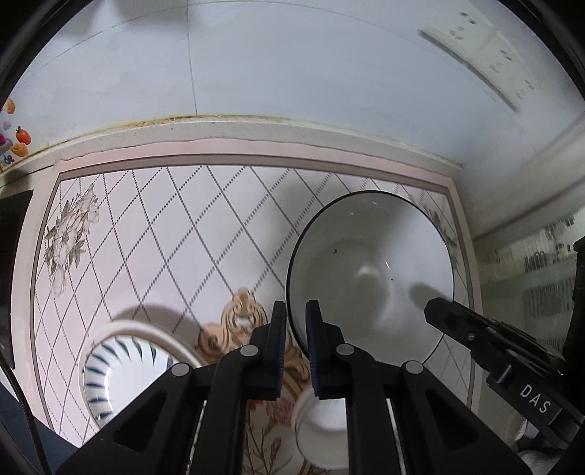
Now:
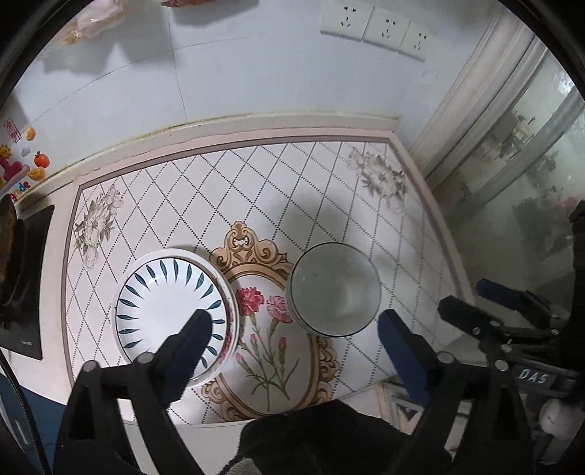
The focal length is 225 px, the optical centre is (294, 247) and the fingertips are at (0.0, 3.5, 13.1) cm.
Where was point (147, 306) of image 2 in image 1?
[119, 380]
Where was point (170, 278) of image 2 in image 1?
[146, 358]
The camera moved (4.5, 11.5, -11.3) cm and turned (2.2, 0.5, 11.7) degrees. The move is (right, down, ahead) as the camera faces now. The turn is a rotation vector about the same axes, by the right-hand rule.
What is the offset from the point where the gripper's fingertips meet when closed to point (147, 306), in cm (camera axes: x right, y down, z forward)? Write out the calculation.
Same point in image 1: (119, 380)
Lens distortion: too large to triangulate
Depth ≈ 27.6 cm
Right of the camera ≈ -22.1 cm
Down from the camera ≈ 8.9 cm
From the fingertips = (right, down, depth) - fingertips = (-22.1, 8.9, 27.6) - (0.0, 3.5, 13.1) = (-22.1, 5.4, 14.5) cm
Between the fingers? no
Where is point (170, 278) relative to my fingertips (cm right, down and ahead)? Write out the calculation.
Same point in image 1: (146, 358)
Lens distortion: too large to triangulate
Depth ≈ 29.5 cm
Right of the camera ≈ -18.3 cm
Down from the camera ≈ 4.6 cm
From the fingertips = (right, down, depth) - fingertips = (-18.3, 4.6, 29.5) - (0.0, 3.5, 13.1) = (-18.3, 1.1, 16.4) cm
Between the fingers? no
